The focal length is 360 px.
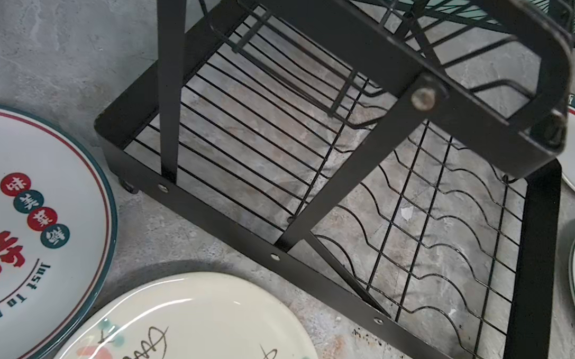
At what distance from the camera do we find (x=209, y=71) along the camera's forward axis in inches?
15.78

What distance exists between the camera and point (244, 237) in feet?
0.933

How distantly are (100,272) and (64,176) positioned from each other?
0.082 m

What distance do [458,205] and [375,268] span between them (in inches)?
6.16

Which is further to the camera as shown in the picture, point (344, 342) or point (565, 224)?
point (565, 224)

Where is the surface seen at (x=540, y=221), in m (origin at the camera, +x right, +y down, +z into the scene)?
(0.299, 0.046, 0.377)

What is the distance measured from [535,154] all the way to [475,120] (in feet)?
0.082

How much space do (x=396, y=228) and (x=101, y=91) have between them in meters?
0.313

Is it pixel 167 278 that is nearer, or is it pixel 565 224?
pixel 167 278

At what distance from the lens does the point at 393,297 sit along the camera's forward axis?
1.128 feet

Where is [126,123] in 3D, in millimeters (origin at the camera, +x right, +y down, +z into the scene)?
(-123, -39, 309)

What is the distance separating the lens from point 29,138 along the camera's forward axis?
12.41 inches

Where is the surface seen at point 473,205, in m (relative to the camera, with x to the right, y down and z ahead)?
(0.236, 0.032, 0.419)

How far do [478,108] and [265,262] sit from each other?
0.219 meters

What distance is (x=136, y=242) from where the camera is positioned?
0.315 m

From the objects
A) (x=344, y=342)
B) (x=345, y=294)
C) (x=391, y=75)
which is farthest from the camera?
(x=344, y=342)

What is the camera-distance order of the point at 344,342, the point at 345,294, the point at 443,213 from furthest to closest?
1. the point at 443,213
2. the point at 344,342
3. the point at 345,294

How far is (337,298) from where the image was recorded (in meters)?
0.282

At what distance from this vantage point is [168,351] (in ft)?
0.920

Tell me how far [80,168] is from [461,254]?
0.379 meters

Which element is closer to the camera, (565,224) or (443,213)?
(443,213)

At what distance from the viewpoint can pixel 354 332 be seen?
32.3 centimetres

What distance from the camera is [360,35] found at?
0.392 ft
